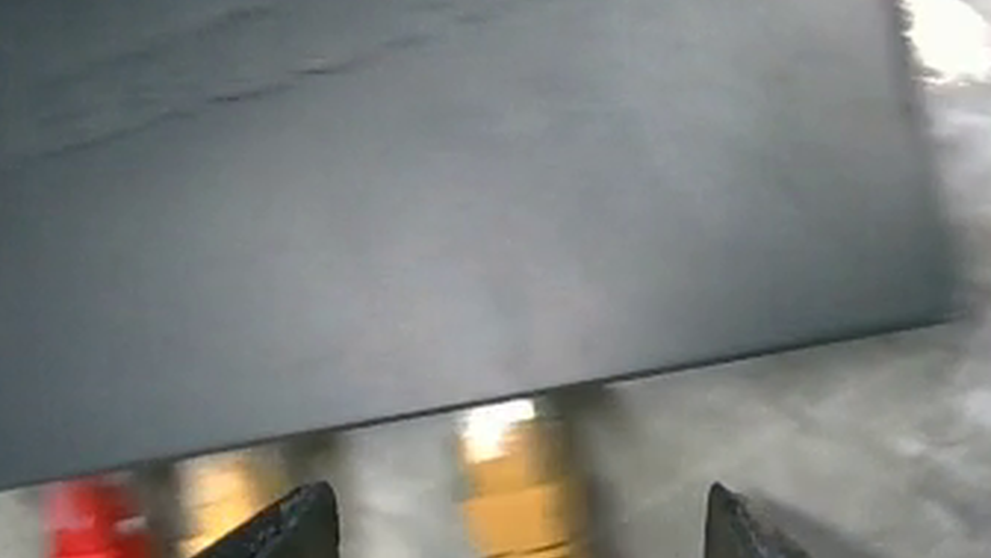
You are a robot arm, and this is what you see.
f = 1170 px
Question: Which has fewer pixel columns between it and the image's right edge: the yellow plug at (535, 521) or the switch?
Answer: the yellow plug

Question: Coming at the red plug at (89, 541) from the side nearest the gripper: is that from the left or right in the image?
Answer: right

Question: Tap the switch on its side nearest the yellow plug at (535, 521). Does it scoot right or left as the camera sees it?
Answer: left

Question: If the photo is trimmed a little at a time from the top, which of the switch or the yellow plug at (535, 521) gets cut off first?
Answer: the switch

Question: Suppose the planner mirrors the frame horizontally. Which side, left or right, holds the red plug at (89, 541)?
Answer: right

